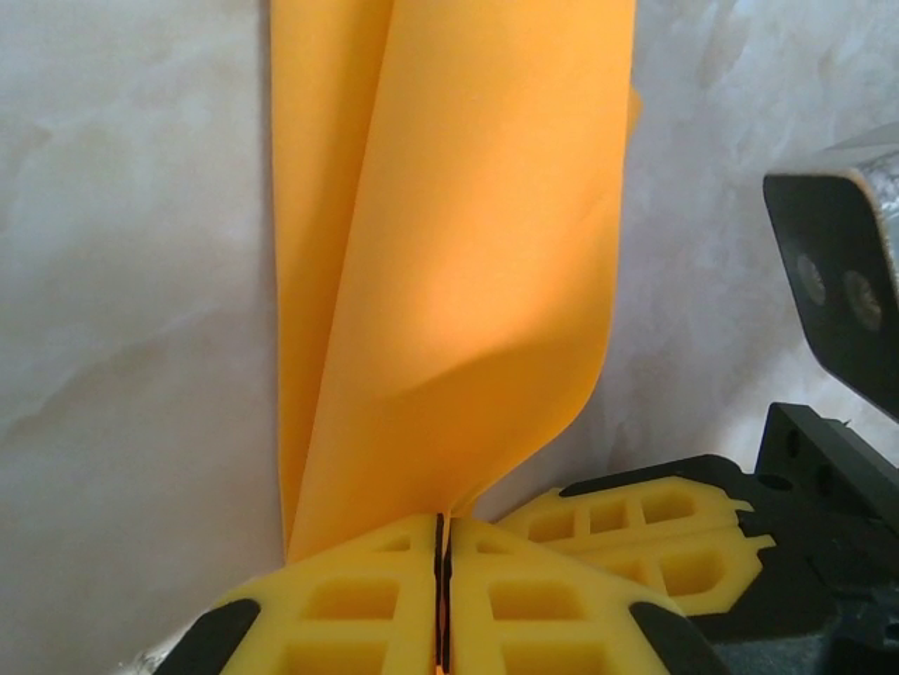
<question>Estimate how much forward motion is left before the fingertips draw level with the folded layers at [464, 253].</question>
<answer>About 0.8 cm.</answer>
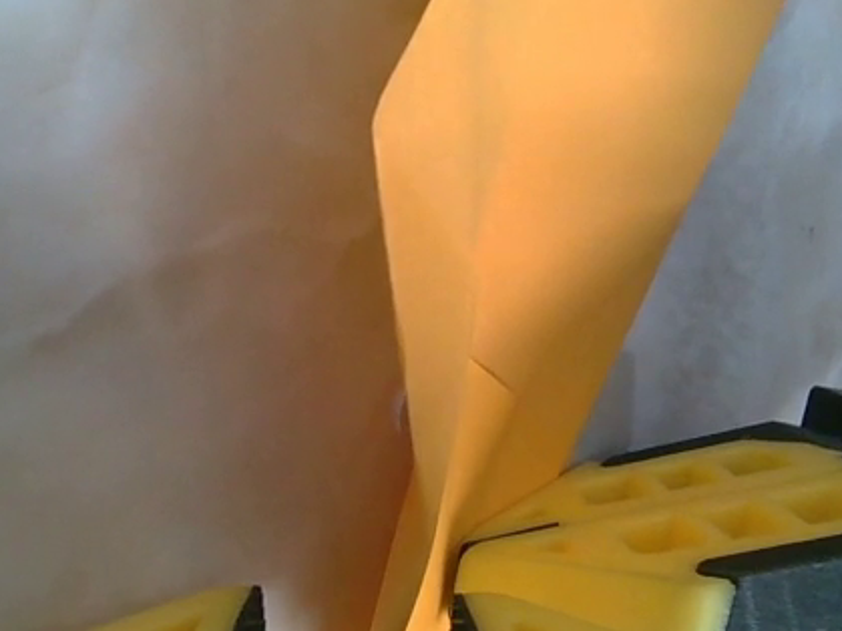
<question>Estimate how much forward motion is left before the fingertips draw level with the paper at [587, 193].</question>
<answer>About 5.8 cm.</answer>
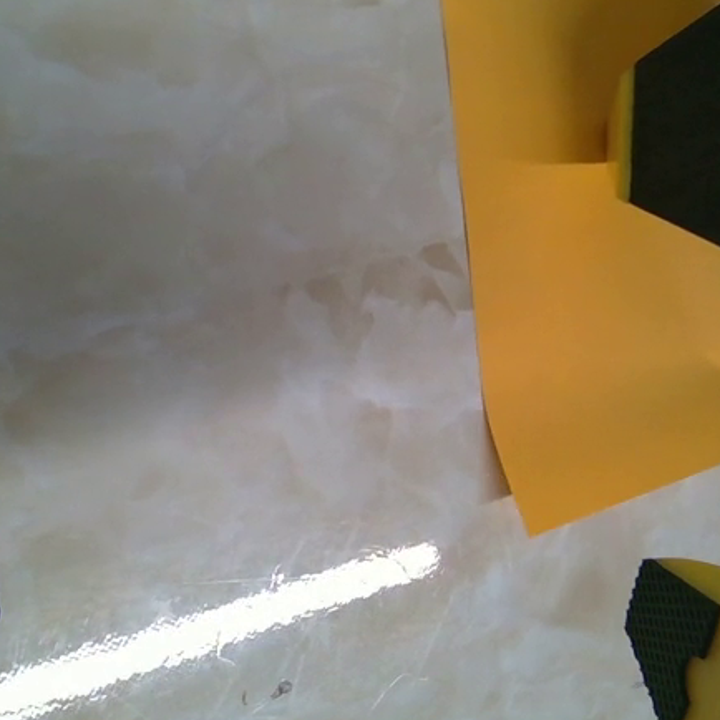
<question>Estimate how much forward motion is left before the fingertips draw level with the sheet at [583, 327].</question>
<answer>About 12.0 cm.</answer>
